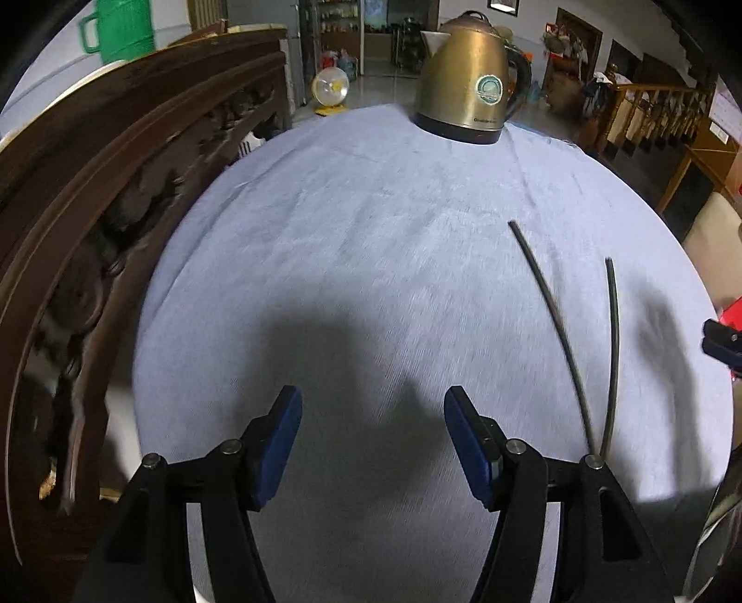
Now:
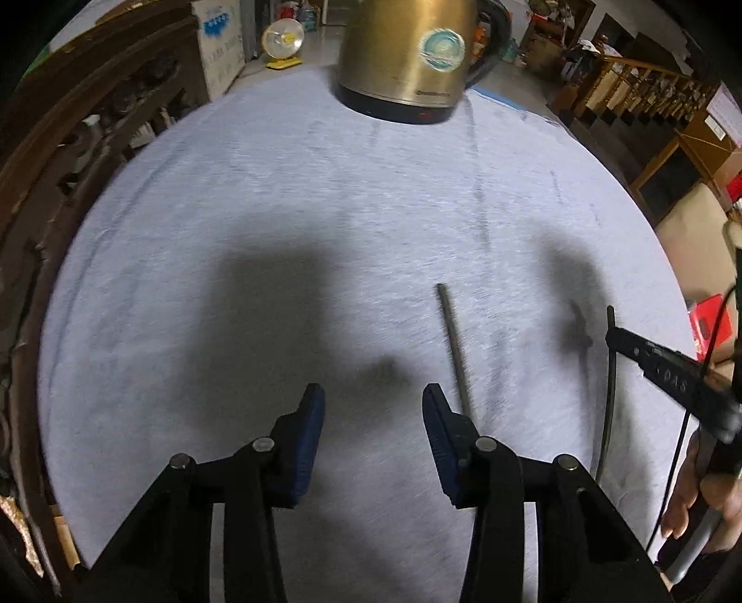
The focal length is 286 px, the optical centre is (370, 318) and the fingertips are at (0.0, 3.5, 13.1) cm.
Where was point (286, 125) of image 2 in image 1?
[384, 140]
